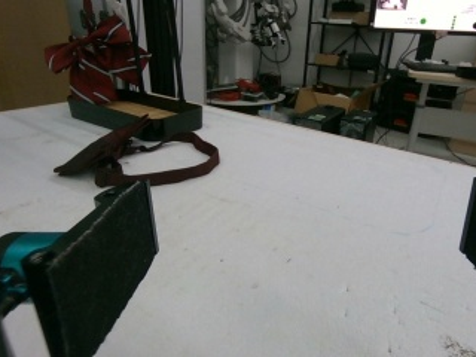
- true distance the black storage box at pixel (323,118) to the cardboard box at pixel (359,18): 162.5 cm.
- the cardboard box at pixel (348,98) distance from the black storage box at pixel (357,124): 78.6 cm.
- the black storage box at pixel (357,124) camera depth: 173.0 cm.
